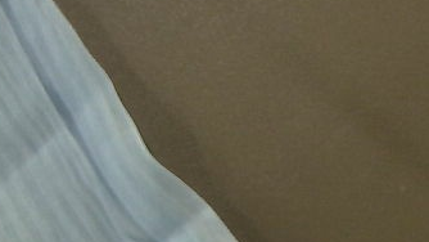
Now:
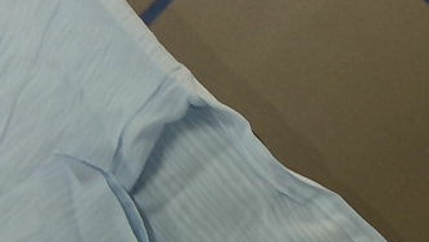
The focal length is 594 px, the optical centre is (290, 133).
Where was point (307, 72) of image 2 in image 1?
out of view
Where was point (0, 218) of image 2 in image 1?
out of view
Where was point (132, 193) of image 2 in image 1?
out of view
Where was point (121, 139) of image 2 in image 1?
out of view
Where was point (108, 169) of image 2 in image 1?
out of view
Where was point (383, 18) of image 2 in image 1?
out of view
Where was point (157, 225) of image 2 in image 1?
out of view
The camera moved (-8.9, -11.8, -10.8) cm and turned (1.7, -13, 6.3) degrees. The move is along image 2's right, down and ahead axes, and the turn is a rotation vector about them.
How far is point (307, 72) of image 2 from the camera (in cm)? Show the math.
Same point in image 1: out of view, so can't triangulate
Depth: about 34.4 cm
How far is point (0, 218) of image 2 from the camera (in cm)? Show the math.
Same point in image 1: out of view, so can't triangulate
Depth: about 37.3 cm
